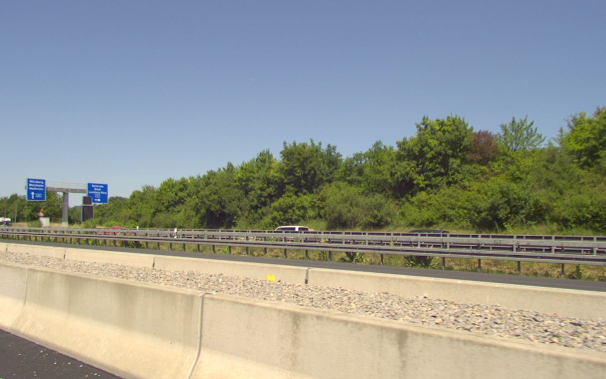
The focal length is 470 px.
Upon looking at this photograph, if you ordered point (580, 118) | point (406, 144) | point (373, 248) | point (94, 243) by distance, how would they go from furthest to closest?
point (406, 144) > point (580, 118) > point (94, 243) > point (373, 248)

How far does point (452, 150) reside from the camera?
4849 centimetres

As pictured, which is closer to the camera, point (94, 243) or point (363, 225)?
point (94, 243)

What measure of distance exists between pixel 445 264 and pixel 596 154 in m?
27.7

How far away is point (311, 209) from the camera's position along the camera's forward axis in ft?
197

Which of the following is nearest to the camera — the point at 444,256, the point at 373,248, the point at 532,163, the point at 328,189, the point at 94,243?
the point at 444,256

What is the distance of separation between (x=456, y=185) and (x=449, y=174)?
4.43ft

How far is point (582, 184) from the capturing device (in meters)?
39.3

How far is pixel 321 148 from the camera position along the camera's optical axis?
6481 centimetres

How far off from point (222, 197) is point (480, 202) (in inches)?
1563

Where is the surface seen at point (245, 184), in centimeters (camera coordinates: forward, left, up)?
(7323, 888, 74)

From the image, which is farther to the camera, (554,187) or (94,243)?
(554,187)

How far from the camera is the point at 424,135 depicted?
51.3 meters

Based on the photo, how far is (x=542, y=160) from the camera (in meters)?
45.0

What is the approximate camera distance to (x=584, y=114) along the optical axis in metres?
46.7

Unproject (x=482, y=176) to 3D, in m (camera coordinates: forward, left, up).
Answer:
(45.85, -16.73, 1.14)

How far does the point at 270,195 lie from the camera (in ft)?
215

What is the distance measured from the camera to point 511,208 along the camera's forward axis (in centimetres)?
4020

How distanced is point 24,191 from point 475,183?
66.3 metres

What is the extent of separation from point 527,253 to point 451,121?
34751mm

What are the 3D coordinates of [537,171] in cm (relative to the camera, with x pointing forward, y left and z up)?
(4290, -2024, 150)

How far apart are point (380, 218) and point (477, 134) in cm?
1223

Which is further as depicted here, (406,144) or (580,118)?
(406,144)
